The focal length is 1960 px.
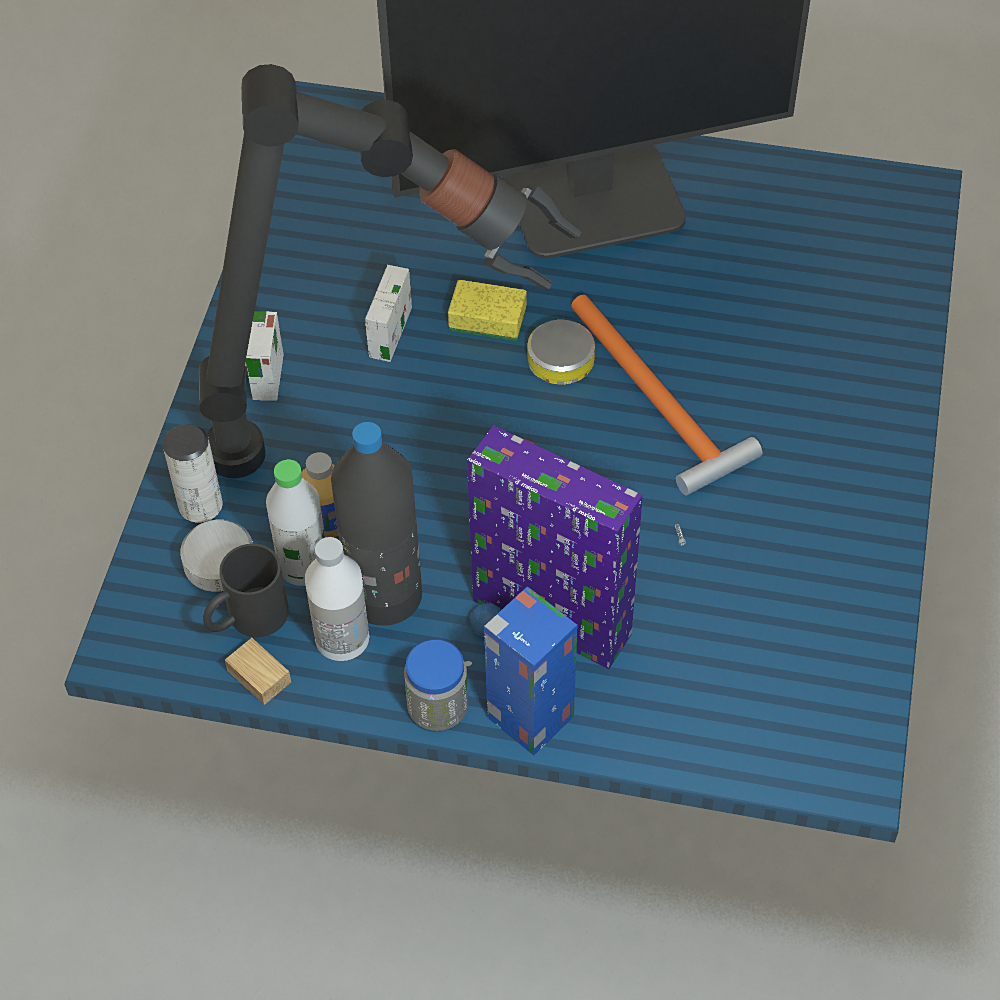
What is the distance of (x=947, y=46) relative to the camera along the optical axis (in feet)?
13.424

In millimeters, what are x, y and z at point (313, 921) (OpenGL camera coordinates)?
(-284, -642, -2987)

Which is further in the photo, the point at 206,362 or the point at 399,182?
the point at 399,182

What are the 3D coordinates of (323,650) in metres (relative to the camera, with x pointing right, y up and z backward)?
(-0.202, -0.172, -2.246)

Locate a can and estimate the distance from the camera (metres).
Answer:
(210,551), 2.299 metres

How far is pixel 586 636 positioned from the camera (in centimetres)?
221.1

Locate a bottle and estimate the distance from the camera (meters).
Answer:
[294,520], 2.203 meters

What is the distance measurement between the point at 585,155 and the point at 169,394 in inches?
49.50

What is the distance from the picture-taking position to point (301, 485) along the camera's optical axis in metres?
2.190

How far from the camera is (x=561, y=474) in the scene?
2.054m

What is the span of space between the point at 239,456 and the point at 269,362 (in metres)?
0.125

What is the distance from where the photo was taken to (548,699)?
2.108 m

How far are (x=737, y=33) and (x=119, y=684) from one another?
111.2 cm

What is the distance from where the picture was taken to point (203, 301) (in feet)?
12.177

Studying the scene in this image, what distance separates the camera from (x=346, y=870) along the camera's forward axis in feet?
9.956

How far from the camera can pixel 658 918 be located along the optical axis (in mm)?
2982

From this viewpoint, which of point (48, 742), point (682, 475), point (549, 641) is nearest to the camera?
point (549, 641)

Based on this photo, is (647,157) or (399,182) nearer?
(399,182)

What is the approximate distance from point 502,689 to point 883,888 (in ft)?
3.712
